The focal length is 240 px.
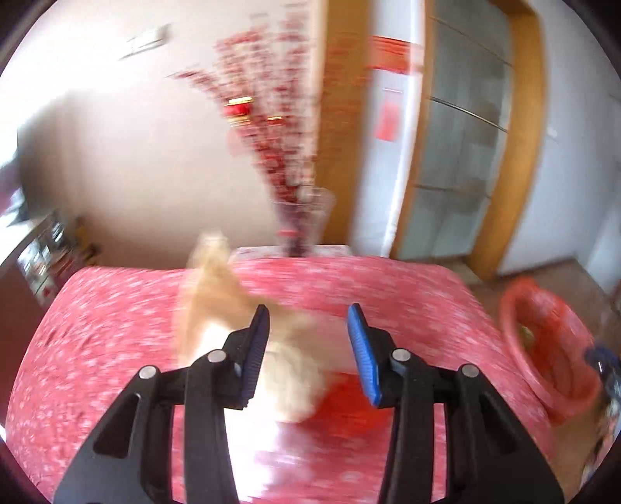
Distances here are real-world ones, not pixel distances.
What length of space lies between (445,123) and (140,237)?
5.165 ft

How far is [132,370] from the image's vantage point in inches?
6.94

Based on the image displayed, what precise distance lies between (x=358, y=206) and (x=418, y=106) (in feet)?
1.46

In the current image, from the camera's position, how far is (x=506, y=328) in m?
0.24

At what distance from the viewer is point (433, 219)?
1344 millimetres

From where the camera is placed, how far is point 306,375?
14.5cm

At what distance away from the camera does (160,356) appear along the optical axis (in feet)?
0.65

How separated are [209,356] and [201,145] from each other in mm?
766

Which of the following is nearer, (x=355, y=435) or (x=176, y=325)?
(x=355, y=435)

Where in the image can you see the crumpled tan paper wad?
(217, 302)

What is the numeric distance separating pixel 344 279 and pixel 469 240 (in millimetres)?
1662

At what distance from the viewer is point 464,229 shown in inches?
56.51

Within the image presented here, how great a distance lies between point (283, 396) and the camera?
134 millimetres

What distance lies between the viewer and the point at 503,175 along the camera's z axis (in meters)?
1.12

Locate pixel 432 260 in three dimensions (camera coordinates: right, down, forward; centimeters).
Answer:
(86.9, 5.1, 152.4)

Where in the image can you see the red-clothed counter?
(97,333)

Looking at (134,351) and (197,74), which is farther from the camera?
(197,74)

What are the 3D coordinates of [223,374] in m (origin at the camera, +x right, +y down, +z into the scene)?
(-0.028, 0.040, 0.069)

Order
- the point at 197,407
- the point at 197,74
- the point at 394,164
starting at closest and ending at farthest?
the point at 197,407, the point at 197,74, the point at 394,164
